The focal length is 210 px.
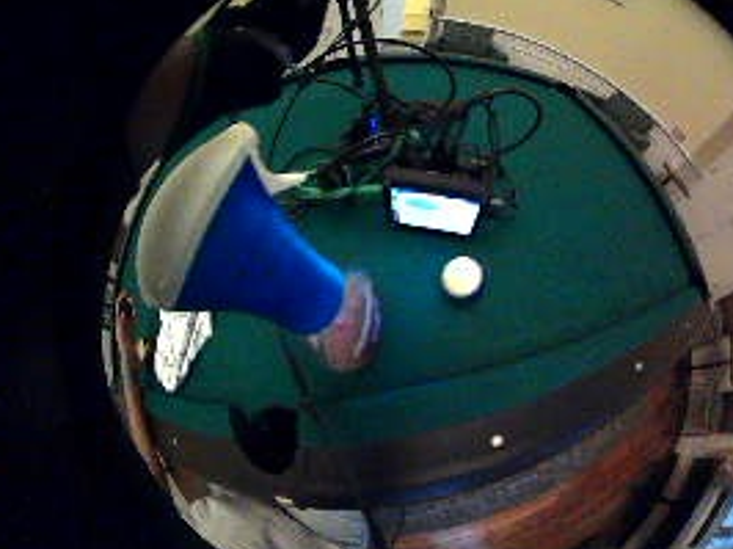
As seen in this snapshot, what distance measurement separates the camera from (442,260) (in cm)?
28.6

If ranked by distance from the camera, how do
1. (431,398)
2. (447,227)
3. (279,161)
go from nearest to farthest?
(431,398) → (447,227) → (279,161)

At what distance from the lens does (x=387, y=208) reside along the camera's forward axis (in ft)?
0.91

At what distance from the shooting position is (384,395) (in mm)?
201

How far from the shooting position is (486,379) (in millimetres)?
190

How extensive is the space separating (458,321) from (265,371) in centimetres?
28.3

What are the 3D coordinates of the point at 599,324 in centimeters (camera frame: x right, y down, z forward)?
(36.5, 7.9, 19.1)

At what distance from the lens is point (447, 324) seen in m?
0.25

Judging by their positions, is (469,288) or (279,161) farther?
(279,161)

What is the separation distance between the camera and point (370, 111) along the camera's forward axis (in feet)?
1.13

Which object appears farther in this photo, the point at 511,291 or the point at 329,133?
the point at 329,133

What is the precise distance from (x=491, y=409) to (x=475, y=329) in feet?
0.34

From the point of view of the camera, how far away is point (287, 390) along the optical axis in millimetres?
263

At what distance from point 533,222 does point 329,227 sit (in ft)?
1.13

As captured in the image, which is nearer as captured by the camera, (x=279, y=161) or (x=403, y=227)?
(x=403, y=227)

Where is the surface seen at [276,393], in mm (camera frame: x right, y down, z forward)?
(-135, 164, 265)

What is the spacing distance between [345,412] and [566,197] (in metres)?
0.52

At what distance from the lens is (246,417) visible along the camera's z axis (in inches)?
10.29

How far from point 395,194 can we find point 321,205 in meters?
0.17

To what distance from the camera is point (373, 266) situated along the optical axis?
0.998 feet

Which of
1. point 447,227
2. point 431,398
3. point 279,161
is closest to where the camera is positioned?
point 431,398

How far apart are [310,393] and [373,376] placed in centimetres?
9.1

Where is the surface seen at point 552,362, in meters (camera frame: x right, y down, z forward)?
(0.230, 0.114, 0.182)
